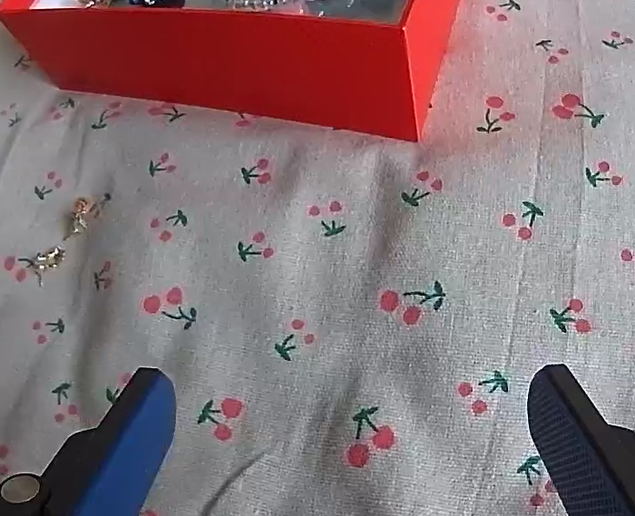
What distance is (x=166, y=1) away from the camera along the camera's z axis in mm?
189

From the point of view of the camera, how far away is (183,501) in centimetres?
15.1

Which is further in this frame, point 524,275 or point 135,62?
point 135,62

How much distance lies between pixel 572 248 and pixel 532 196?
21mm

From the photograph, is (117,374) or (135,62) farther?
(135,62)

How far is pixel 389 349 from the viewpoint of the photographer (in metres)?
0.159

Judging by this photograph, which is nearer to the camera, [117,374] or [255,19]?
[255,19]

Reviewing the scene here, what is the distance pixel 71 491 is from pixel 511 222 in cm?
14.0

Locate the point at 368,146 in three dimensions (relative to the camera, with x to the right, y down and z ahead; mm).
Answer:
(17, -38, 187)

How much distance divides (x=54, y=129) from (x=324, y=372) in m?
0.163

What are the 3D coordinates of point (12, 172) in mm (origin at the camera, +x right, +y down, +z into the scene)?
(-136, -36, 220)

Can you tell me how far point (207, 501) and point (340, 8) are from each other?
0.156 metres

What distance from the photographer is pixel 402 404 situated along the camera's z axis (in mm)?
152

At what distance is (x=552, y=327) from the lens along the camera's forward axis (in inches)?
5.86

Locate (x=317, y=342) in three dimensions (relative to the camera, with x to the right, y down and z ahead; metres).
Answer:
(0.000, 0.025, 0.166)

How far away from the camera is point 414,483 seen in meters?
0.141

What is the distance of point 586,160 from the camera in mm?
165

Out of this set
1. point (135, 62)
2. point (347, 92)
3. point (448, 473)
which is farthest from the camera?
point (135, 62)

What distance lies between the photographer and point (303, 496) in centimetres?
14.6

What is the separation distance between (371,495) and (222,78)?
0.144 meters

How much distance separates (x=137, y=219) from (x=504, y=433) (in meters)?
0.144

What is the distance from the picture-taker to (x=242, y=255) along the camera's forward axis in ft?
0.596

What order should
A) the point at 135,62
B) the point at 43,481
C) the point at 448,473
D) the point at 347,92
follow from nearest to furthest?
1. the point at 43,481
2. the point at 448,473
3. the point at 347,92
4. the point at 135,62
